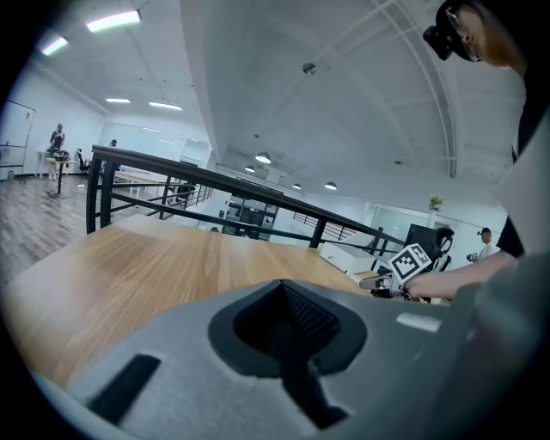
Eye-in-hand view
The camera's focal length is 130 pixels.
Answer this for the image: the spot at pixel column 390, row 141 closer to the camera than the spot at pixel column 262, row 265? Reply YES or NO.
=> NO
Determine whether the spot at pixel column 266, row 132 or the spot at pixel column 256, row 259 is closer to the camera.
=> the spot at pixel column 256, row 259
dist the spot at pixel column 301, row 110 to the spot at pixel column 256, row 259?
=> 12.9 ft
